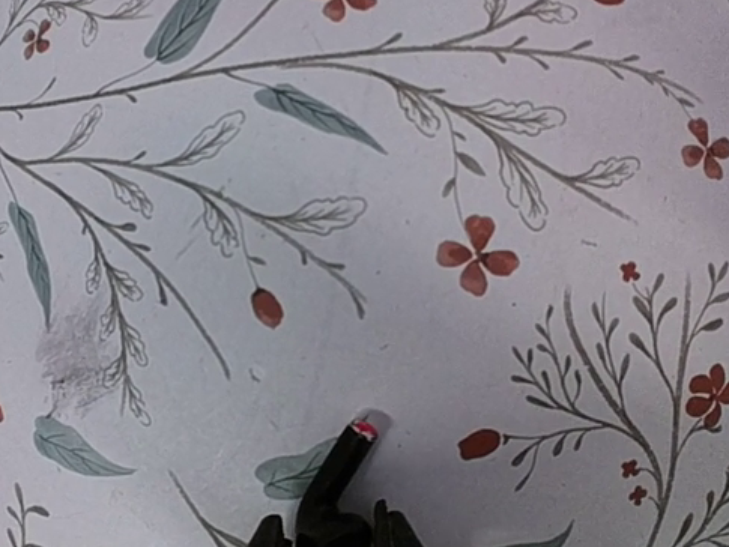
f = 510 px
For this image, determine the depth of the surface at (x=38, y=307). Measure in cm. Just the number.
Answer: 10.9
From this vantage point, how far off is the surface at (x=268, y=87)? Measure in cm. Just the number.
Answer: 10.1
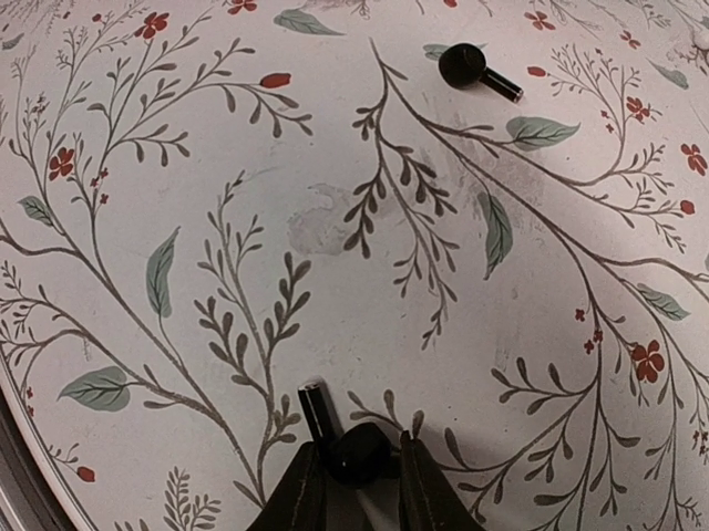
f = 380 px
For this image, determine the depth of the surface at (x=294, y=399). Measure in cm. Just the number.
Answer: 10.0
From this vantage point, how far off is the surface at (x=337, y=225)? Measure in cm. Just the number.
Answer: 11.1
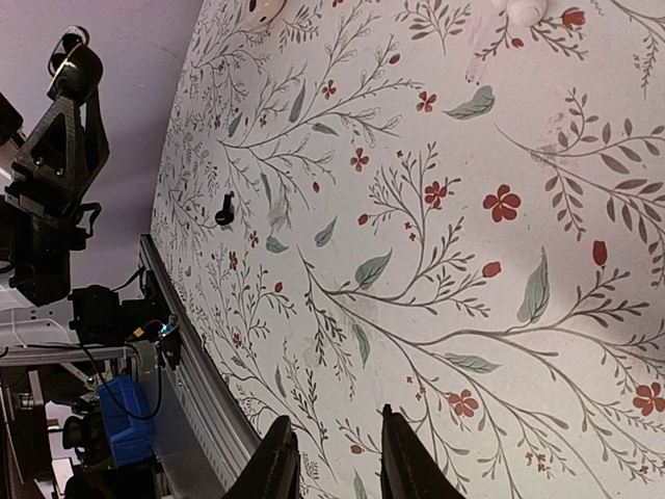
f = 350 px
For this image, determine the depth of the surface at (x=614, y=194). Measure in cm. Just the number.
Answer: 10.5
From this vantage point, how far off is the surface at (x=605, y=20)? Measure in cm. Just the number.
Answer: 9.7
